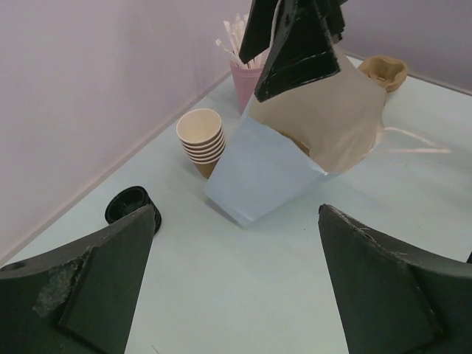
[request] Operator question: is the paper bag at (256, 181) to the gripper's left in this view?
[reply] No
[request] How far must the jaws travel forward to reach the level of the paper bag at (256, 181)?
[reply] Roughly 197 mm
